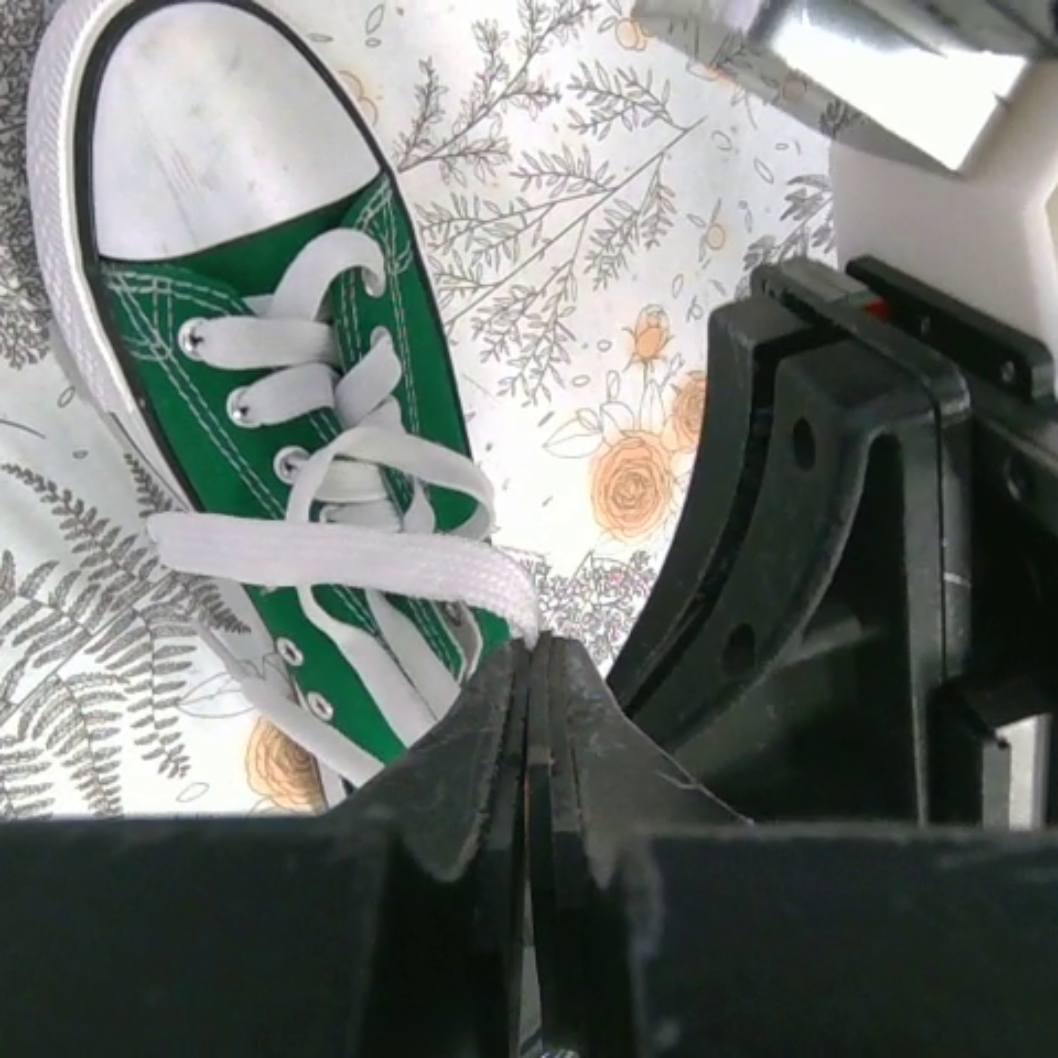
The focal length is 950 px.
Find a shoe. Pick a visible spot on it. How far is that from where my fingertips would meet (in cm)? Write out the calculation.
Where the fingertips would meet: pixel (541, 658), depth ≈ 14.9 cm
Shoe: pixel (230, 258), depth ≈ 20.9 cm
Forward = object depth - fingertip depth = 20.9 - 14.9 = 6.0 cm
Right of the fingertips ≈ -7.0 cm
Down from the fingertips ≈ -8.1 cm
Total distance = sqrt(forward^2 + right^2 + down^2) = sqrt(6.0^2 + (-7.0)^2 + (-8.1)^2) = 12.3 cm
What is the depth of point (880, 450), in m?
0.119
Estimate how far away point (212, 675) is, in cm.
27.2
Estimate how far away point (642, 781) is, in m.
0.087
